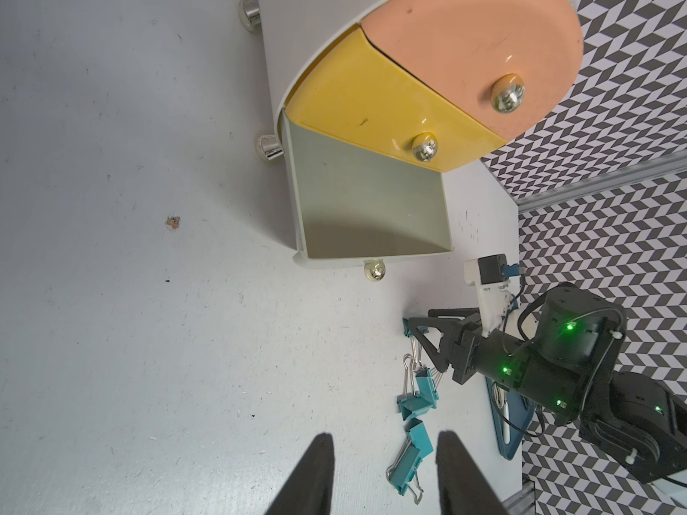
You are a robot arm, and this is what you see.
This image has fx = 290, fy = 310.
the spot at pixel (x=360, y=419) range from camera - 34.3 cm
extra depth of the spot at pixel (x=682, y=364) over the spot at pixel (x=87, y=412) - 33.2 cm
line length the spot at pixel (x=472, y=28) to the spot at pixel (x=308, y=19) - 9.6 cm
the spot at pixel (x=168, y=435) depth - 22.5 cm
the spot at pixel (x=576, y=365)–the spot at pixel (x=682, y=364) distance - 58.2 cm
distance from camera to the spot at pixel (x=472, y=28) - 16.2 cm
